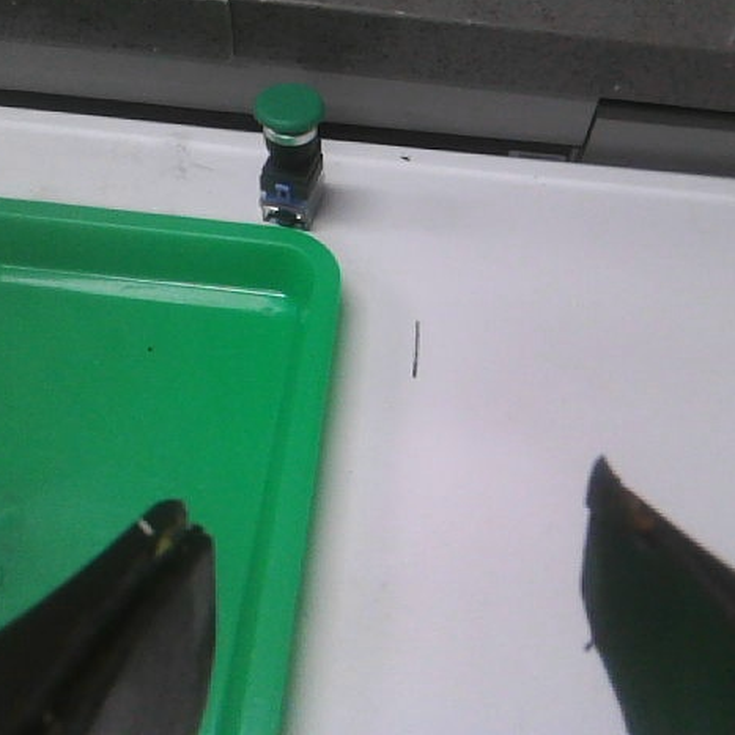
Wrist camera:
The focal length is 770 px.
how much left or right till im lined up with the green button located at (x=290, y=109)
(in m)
Roughly 0.052 m left.

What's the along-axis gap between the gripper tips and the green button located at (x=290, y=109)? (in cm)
The green button located at (x=290, y=109) is 33.3 cm ahead.

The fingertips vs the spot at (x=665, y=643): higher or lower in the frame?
In the frame, the fingertips appear higher than the spot at (x=665, y=643).

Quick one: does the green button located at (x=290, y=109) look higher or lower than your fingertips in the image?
In the image, the green button located at (x=290, y=109) appears higher than the fingertips.

